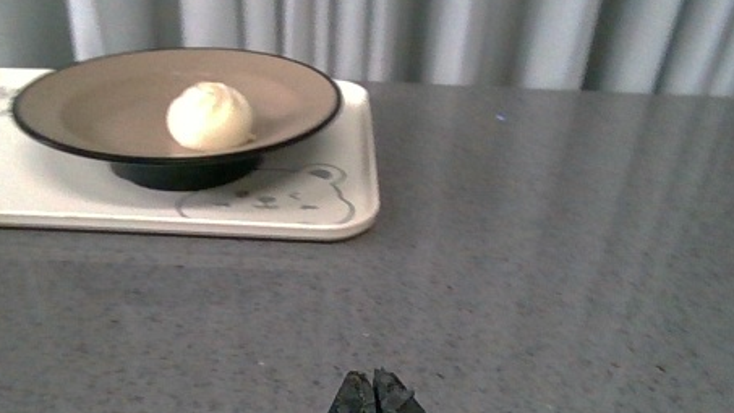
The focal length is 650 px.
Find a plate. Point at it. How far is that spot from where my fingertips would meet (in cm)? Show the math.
Where the fingertips would meet: pixel (354, 389), depth: about 10.0 cm
Plate: pixel (99, 107), depth: about 48.4 cm
Ahead = object depth - fingertip depth = 48.4 - 10.0 = 38.4 cm
Right of the fingertips: about -16.2 cm
Down from the fingertips: about -12.5 cm
Total distance = sqrt(ahead^2 + right^2 + down^2) = sqrt(38.4^2 + (-16.2)^2 + (-12.5)^2) = 43.5 cm
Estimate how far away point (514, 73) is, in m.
0.683
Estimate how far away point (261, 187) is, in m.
0.446
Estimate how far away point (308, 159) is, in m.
0.489
